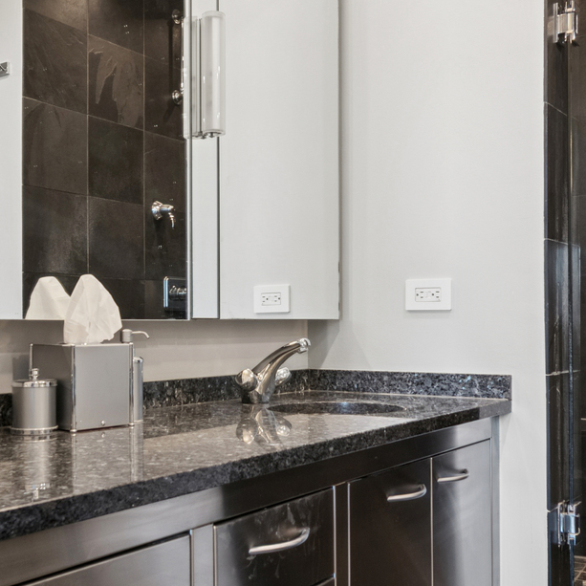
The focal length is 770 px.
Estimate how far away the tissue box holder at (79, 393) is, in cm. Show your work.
Opposite edges: (29, 368), (131, 368)
True size ≈ 18.1 cm
Size in pixels = 131 − 29 = 102 px
Depth = focal length × true size / size in pixels = 770 × 18.1 / 102 = 136.6 cm
